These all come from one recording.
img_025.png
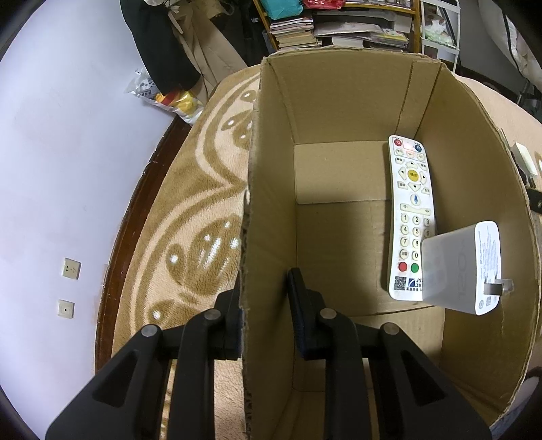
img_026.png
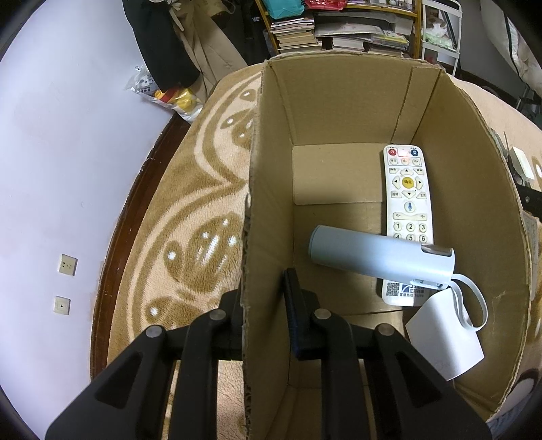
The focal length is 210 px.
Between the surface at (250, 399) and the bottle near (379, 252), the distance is 116 millimetres.
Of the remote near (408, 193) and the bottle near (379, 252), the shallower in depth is the bottle.
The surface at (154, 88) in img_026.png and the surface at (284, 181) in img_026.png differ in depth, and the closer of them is the surface at (284, 181) in img_026.png.
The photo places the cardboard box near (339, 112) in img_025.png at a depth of 158 millimetres.
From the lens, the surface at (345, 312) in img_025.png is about 147 millimetres away.
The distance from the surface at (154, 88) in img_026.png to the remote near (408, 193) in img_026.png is 1015 millimetres.
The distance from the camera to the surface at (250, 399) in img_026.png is 61 millimetres.
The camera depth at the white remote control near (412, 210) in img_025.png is 142 millimetres.
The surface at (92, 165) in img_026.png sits 663 millimetres from the camera.
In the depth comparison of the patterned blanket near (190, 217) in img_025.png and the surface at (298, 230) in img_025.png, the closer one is the surface at (298, 230) in img_025.png.
